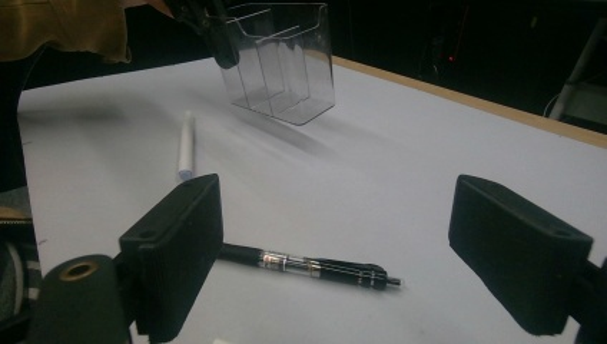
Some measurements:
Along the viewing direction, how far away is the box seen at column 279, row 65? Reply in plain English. The box seen at column 279, row 65 sits about 313 mm away.
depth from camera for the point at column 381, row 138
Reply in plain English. That's 367 mm.
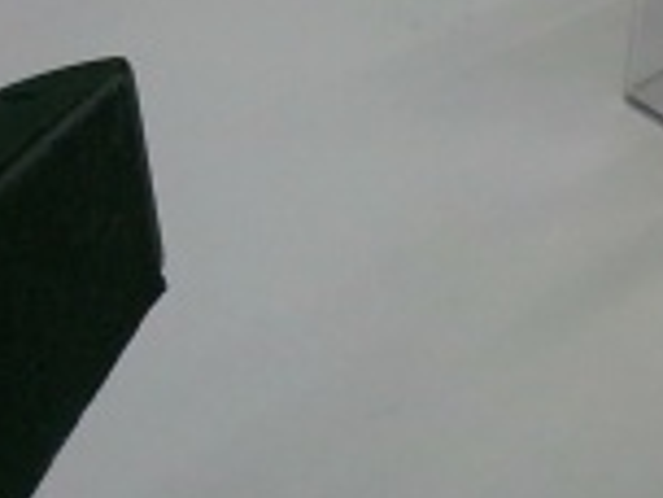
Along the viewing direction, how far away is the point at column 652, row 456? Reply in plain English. The point at column 652, row 456 sits about 190 mm away.
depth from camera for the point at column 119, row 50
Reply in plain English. That's 320 mm.
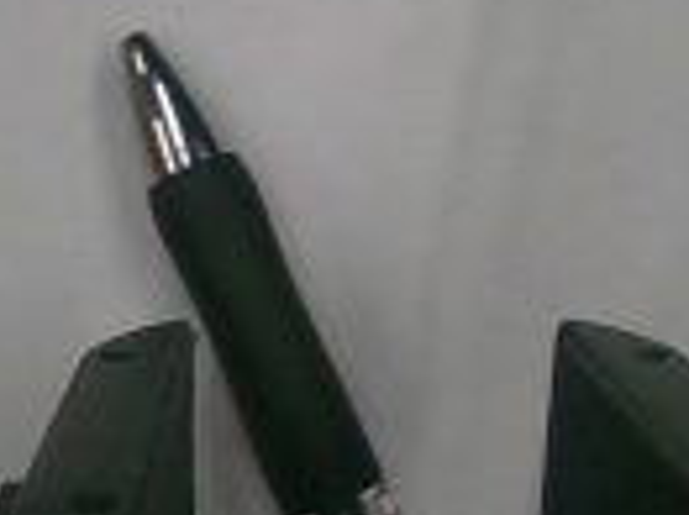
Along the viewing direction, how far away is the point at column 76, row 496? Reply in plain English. The point at column 76, row 496 sits about 72 mm away.
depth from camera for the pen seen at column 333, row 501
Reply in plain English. That's 117 mm.
